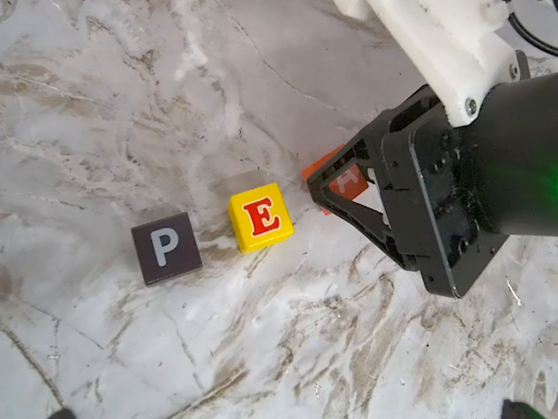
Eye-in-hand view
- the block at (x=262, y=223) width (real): 3.1 cm.
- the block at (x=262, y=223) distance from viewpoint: 22.7 cm.
